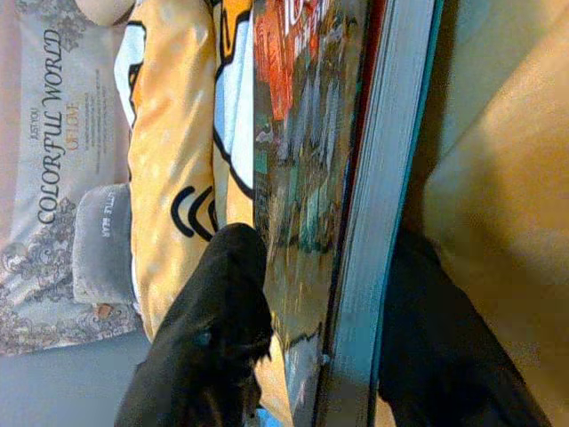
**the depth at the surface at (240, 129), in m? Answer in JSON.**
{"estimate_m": 0.239}

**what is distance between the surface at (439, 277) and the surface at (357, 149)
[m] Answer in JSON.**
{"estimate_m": 0.028}

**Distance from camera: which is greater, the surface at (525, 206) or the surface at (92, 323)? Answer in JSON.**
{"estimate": "surface at (92, 323)"}

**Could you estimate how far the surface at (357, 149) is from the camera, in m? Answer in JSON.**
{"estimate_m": 0.068}

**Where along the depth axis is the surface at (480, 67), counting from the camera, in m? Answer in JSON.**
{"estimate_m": 0.077}

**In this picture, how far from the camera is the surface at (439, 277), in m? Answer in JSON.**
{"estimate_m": 0.067}

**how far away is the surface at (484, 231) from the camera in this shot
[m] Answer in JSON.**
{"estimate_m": 0.080}

